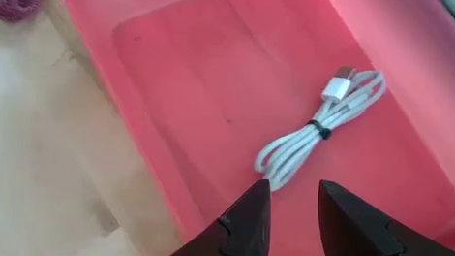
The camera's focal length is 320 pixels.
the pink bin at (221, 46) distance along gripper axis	0.137 m
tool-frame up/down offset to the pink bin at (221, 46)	Up by 0.041 m
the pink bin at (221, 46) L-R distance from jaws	Left by 0.046 m
